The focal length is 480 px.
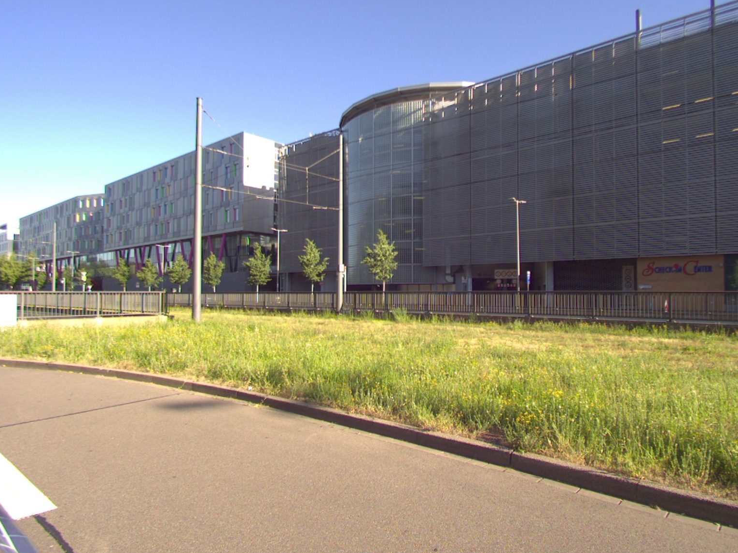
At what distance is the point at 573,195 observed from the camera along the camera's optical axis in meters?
43.9

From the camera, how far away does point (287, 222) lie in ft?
235

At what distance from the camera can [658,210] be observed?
39.5m

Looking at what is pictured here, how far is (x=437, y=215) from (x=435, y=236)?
2.76 metres

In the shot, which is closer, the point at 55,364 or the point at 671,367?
the point at 671,367

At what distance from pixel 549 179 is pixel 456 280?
15133 mm

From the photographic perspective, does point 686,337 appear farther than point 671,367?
Yes

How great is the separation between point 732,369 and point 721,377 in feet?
4.56

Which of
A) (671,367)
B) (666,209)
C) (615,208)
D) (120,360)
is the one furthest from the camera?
(615,208)

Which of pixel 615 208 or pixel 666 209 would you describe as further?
pixel 615 208

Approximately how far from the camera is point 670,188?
127 ft

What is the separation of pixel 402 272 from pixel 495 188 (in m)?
14.1

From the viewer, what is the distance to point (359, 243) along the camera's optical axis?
60.9m

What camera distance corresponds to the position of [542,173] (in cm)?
4576

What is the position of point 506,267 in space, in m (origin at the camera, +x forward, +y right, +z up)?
(56.90, 16.32, 1.08)

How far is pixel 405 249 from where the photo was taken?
56.6 metres

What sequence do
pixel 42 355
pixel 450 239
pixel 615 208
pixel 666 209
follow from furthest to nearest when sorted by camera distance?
pixel 450 239
pixel 615 208
pixel 666 209
pixel 42 355

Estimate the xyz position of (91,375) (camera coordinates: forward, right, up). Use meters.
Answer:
(8.56, -4.89, -1.69)

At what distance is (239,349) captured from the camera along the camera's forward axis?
1035 cm

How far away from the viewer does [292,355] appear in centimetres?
934

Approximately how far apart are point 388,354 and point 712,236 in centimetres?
3775

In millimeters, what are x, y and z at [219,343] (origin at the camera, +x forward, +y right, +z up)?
(12106, -3724, -1649)

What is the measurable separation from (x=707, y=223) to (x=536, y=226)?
44.9 ft
